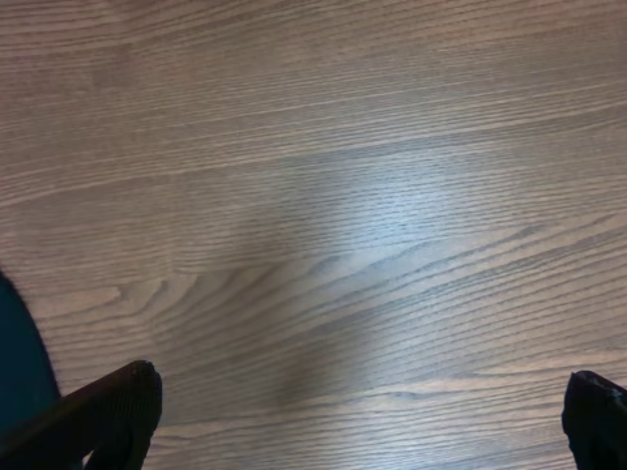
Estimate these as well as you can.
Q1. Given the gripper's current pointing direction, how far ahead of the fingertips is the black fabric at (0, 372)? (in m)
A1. About 0.187 meters.

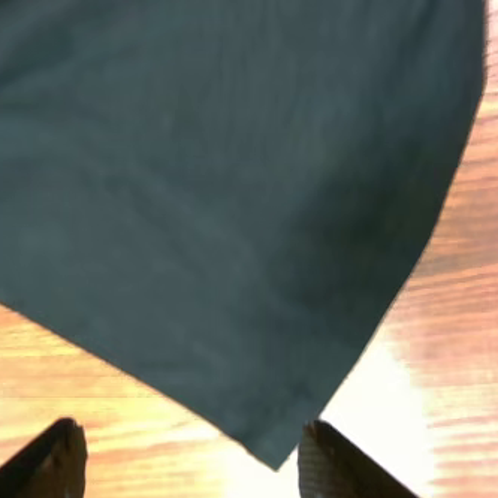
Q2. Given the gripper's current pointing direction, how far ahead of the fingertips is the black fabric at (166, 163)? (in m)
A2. About 0.199 meters.

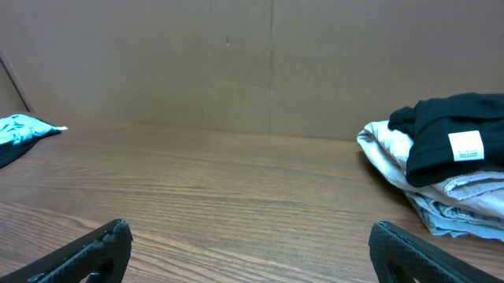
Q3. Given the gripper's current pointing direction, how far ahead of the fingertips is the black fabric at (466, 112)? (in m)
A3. About 0.250 meters.

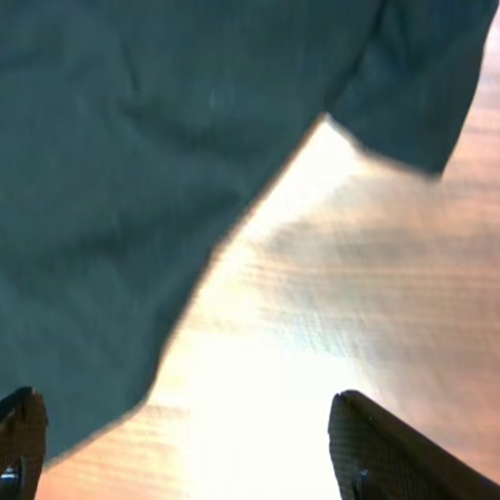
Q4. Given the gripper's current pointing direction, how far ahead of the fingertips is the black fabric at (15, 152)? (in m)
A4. About 0.174 meters.

